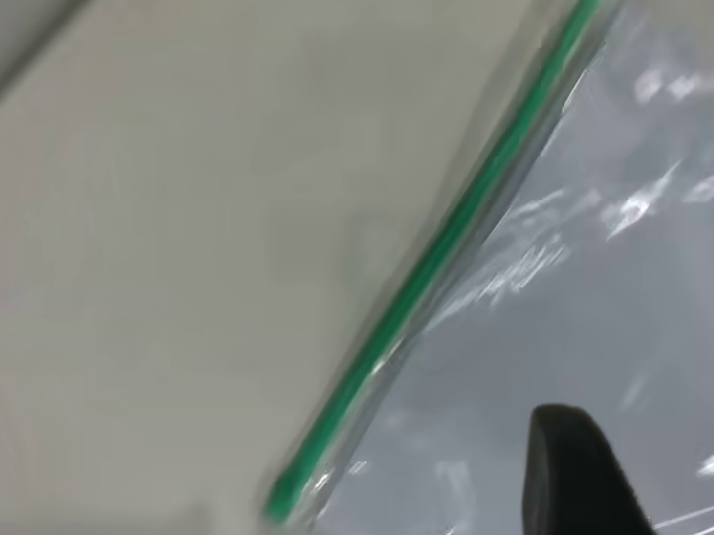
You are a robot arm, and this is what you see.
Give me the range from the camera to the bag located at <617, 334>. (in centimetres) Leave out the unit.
41.1

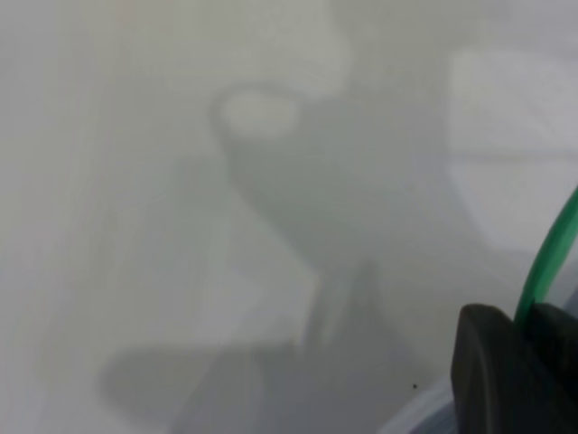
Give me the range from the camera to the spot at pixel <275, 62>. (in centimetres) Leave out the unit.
31.5

